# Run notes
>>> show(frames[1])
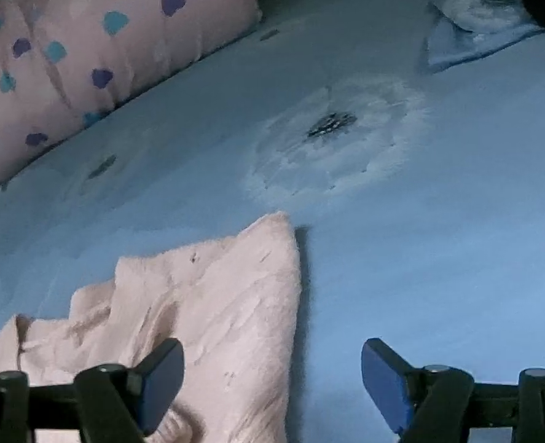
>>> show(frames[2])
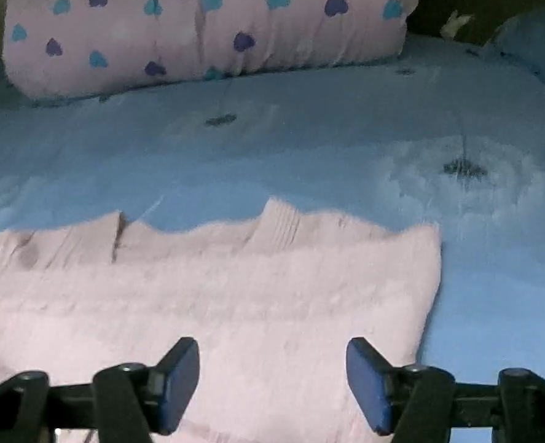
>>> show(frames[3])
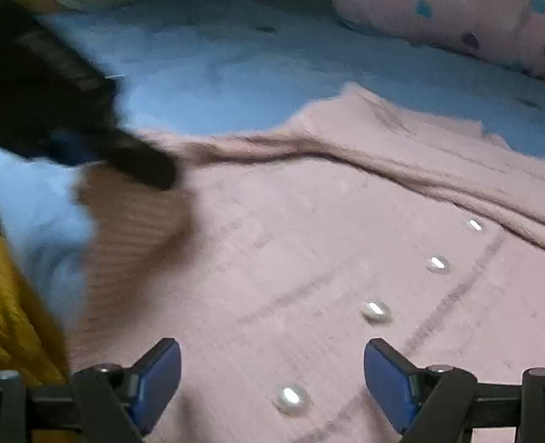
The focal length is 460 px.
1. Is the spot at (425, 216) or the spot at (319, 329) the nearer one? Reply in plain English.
Pretty sure it's the spot at (319, 329).
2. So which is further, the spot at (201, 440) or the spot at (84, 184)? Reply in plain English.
The spot at (84, 184), I'd say.
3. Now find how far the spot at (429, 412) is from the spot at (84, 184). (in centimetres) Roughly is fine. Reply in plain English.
Approximately 18cm.
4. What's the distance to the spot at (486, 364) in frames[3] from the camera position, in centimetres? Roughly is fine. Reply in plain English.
I'd estimate 20cm.
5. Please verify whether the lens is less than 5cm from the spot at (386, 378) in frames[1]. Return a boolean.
False
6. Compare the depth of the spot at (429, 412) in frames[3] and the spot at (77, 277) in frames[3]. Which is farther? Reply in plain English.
Looks like the spot at (77, 277) in frames[3].
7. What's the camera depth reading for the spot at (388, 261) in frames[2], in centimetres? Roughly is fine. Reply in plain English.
30cm.
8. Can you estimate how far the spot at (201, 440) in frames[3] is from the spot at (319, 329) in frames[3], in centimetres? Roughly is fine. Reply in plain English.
It's about 8cm.
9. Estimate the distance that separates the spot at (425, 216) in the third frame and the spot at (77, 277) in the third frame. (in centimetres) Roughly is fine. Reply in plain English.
Close to 24cm.
